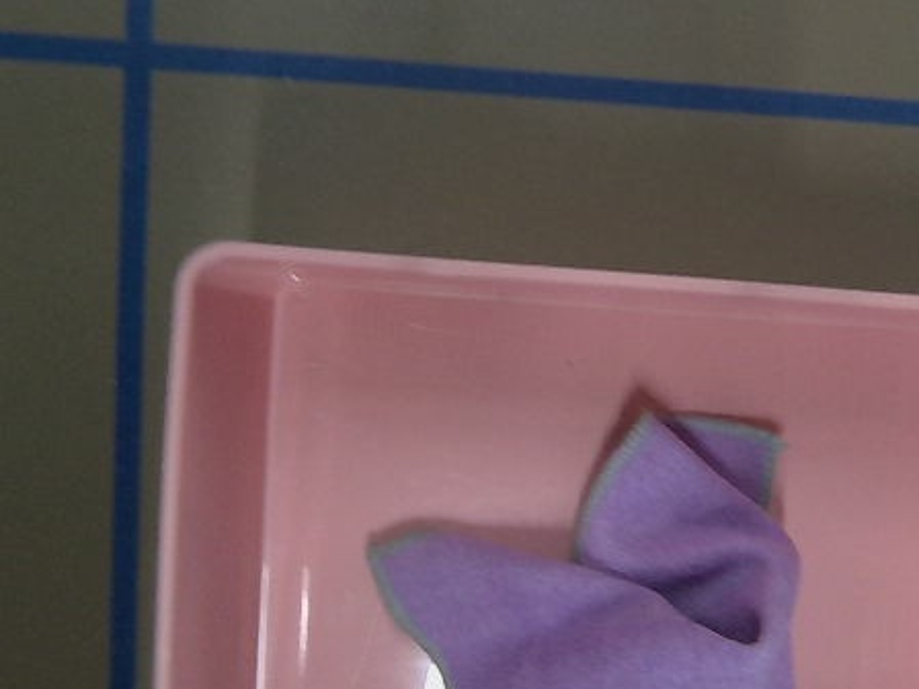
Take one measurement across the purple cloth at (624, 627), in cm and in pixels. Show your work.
Actual span ≈ 14.3 cm
Edge pixels: (410, 631), (787, 624)
Span in pixels = √((787 − 410)² + (631 − 624)²) = 377 px
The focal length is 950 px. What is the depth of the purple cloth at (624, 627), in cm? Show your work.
Depth = focal length × actual span ÷ span in pixels = 950 × 14.3 ÷ 377 = 36.0 cm
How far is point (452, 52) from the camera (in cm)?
37.4
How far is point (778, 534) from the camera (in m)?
0.363
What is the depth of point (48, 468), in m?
0.369
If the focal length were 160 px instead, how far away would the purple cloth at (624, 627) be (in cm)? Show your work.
Depth = focal length × actual span ÷ span in pixels = 160 × 14.3 ÷ 377 = 6.1 cm
